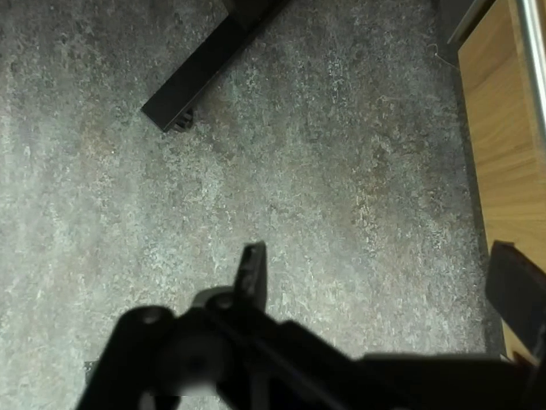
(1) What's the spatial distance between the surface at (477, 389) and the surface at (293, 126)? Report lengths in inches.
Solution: ~33.8 in
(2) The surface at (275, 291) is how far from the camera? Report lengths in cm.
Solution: ~90.6 cm
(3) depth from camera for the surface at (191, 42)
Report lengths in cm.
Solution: ~95.2 cm
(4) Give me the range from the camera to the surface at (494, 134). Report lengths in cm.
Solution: ~65.8 cm
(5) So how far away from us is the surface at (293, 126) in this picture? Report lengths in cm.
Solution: ~91.6 cm
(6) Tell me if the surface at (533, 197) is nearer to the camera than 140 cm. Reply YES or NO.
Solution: YES
